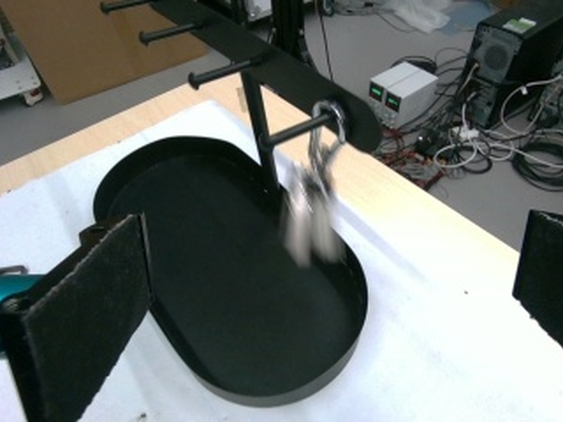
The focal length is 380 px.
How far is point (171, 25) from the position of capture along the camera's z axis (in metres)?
1.721

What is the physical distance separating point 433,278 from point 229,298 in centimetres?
17.1

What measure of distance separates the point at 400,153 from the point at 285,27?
57.9 cm

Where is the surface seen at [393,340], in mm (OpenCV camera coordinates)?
(85, 98, 287)

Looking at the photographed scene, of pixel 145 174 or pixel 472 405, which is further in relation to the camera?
pixel 145 174

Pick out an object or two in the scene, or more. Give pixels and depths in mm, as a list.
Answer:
- tray [227, 291]: 321 mm
- rack [271, 60]: 202 mm

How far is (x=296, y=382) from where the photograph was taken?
0.268 metres

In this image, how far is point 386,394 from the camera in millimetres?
262

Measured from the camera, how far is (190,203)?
0.389 meters

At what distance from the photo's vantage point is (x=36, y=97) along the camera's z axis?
167.1cm

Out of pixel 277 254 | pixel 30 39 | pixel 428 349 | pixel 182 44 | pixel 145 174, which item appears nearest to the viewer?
pixel 428 349

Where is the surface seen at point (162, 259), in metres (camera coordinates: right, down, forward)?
(-0.106, 0.044, 0.347)

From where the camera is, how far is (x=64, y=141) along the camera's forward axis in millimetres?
505

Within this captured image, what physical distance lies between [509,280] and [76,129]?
1.657 metres

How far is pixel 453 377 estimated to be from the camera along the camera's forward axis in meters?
0.266

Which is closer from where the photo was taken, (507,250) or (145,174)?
(507,250)

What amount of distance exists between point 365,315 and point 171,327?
147 mm

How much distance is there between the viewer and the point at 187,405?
26.7 centimetres
